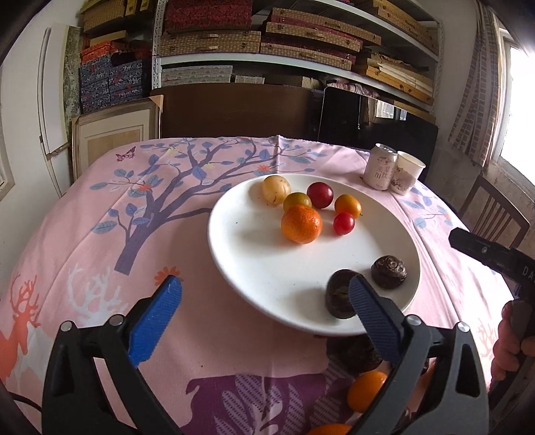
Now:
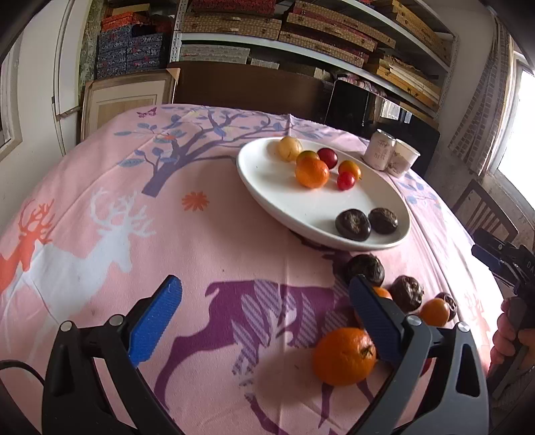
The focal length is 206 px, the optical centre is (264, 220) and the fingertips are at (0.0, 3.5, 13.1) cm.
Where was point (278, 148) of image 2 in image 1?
[261, 191]
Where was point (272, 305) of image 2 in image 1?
[255, 399]
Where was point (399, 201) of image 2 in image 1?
[407, 238]
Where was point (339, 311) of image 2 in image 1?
[332, 396]
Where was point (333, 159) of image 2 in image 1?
[327, 195]
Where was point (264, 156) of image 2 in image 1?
[246, 205]
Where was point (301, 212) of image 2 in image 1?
[288, 284]
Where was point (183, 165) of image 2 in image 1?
[156, 227]
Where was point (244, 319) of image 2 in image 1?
[226, 415]
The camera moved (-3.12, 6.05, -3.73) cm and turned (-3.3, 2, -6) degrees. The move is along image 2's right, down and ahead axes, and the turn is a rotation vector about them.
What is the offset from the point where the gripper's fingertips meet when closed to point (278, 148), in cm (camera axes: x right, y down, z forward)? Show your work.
Same point in image 1: (261, 191)
Lens distortion: too large to triangulate
Depth ≈ 33.7 cm
Right of the camera ≈ 2.3 cm
Down from the camera ≈ -12.4 cm
From the fingertips = (right, down, depth) − fingertips = (2.3, -12.4, 33.7) − (0.0, 3.5, 13.1) = (2.3, -15.9, 20.6) cm
Would closing now pinch that exact spot? no
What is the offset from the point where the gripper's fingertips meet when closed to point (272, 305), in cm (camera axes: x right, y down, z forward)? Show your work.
Same point in image 1: (255, 399)
Lens distortion: too large to triangulate
Depth ≈ 15.7 cm
Right of the camera ≈ 0.6 cm
Down from the camera ≈ 6.8 cm
From the fingertips = (right, down, depth) − fingertips = (0.6, 6.8, 15.7) − (0.0, 3.5, 13.1) = (0.6, 3.3, 2.6) cm
Would closing now pinch that exact spot? no
